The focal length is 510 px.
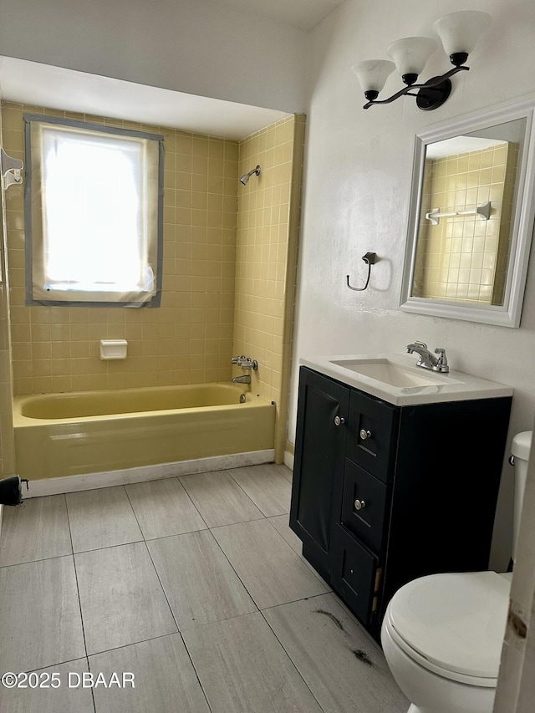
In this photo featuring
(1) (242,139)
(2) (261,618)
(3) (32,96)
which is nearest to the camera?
(2) (261,618)

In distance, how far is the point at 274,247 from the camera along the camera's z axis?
11.1 feet

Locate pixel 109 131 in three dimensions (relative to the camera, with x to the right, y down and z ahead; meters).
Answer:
(-1.04, -1.49, 3.38)

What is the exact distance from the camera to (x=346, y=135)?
2.72m

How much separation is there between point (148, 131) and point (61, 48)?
1.04 metres

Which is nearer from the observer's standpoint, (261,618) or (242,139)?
(261,618)

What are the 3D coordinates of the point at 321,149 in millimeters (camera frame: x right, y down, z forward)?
(312, -1200, 2955)

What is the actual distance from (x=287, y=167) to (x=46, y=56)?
142 cm

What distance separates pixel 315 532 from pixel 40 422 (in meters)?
1.66

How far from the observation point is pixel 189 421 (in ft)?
10.4

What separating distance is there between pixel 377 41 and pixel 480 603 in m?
2.45

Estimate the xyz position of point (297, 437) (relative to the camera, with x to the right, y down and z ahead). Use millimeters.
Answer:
(133, 363, 2285)

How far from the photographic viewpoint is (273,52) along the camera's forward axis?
2941 millimetres

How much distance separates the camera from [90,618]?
1897mm

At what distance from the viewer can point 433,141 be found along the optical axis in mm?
2125

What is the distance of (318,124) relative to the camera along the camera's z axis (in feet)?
9.75

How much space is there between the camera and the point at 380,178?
246 cm

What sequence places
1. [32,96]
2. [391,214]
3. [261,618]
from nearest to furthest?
[261,618]
[391,214]
[32,96]

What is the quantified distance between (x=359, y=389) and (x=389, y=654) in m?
0.83

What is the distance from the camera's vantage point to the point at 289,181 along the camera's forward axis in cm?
317

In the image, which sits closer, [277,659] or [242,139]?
[277,659]

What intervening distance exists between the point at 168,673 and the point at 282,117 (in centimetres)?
297

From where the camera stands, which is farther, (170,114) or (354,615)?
(170,114)
